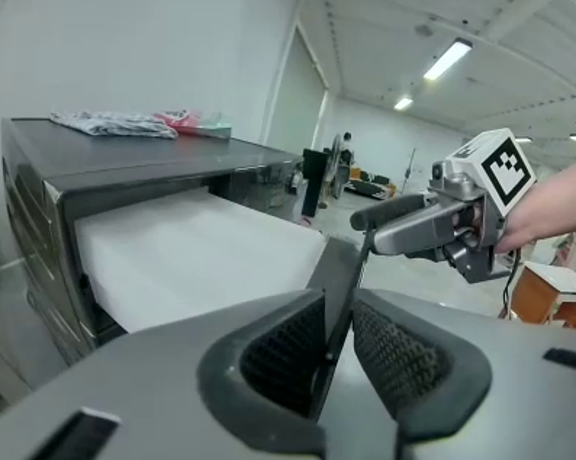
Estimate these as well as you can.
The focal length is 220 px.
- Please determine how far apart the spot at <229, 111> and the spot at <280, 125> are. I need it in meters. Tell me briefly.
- ~1.65 meters
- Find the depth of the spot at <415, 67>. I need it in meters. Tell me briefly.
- Depth: 2.80 meters.
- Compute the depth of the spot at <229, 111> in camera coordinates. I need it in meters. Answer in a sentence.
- That's 1.56 meters.
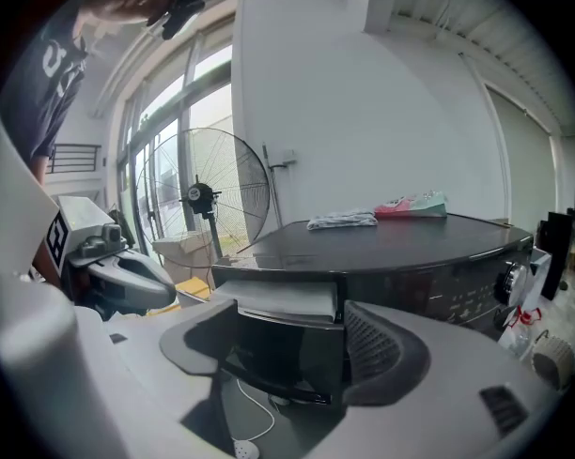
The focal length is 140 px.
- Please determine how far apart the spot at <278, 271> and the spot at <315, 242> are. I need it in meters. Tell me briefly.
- ~0.12 meters
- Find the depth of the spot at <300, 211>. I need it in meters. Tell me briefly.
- Depth: 0.96 meters.
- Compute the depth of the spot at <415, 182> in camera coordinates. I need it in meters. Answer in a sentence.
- That's 0.74 meters.
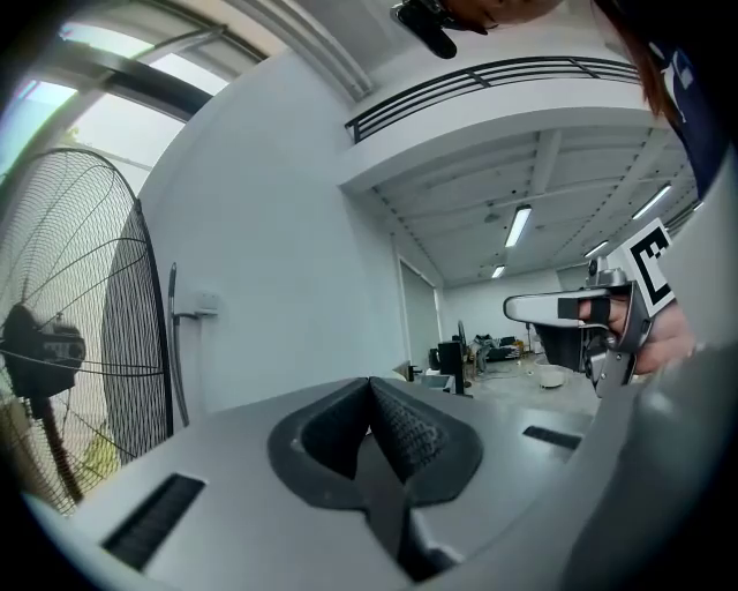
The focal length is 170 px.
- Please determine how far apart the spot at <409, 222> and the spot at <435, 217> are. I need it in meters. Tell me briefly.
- ~0.41 meters
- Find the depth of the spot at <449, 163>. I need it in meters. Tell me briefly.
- Depth: 1.56 meters.
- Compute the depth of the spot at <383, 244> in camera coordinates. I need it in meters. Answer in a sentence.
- That's 2.23 meters.
